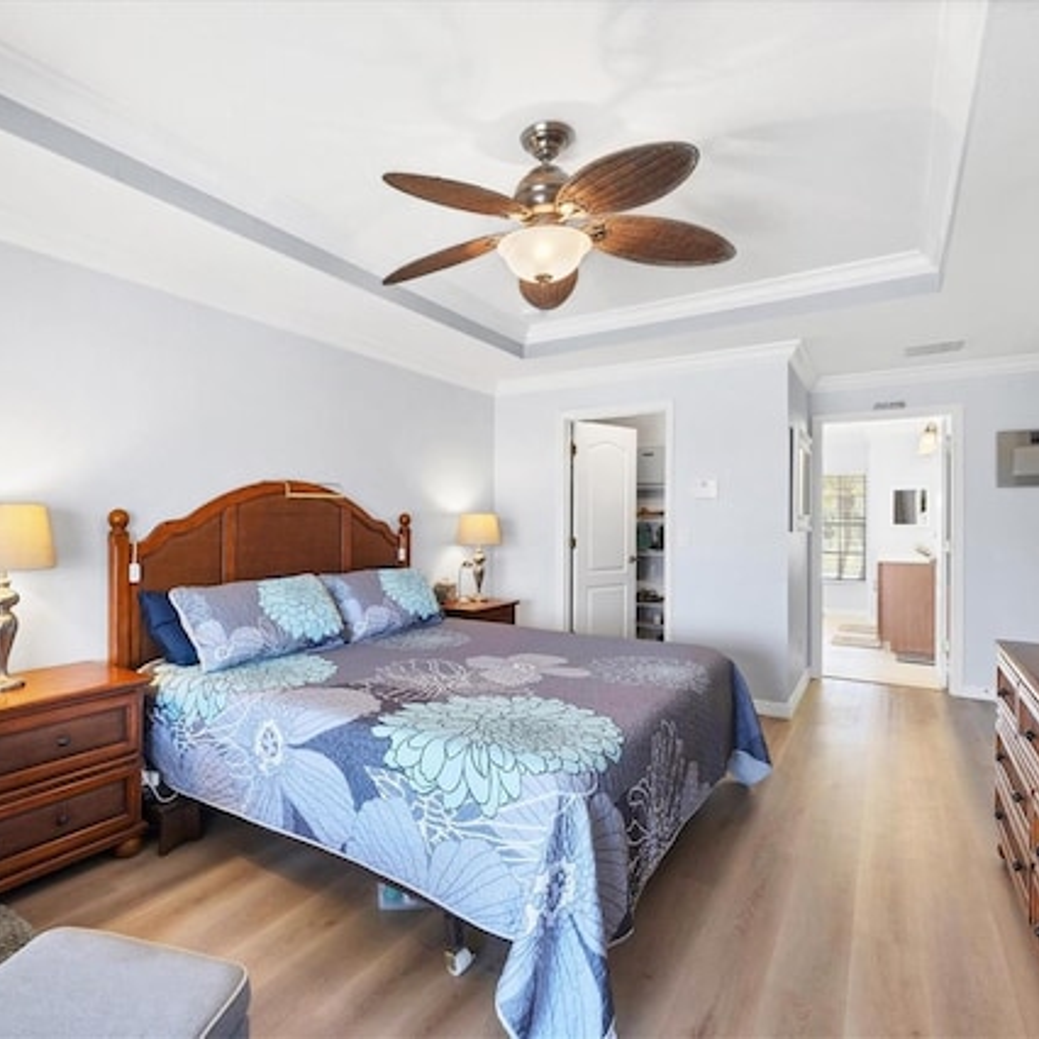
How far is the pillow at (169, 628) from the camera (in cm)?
277.7
